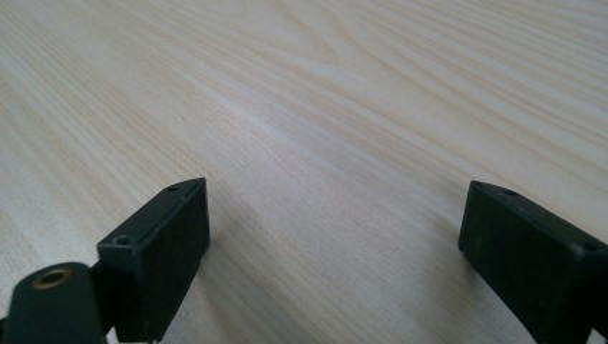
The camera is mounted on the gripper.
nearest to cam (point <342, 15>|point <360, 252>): point <360, 252>
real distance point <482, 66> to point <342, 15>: 7cm
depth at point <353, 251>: 10cm
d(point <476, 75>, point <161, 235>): 14cm
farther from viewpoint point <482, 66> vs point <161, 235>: point <482, 66>
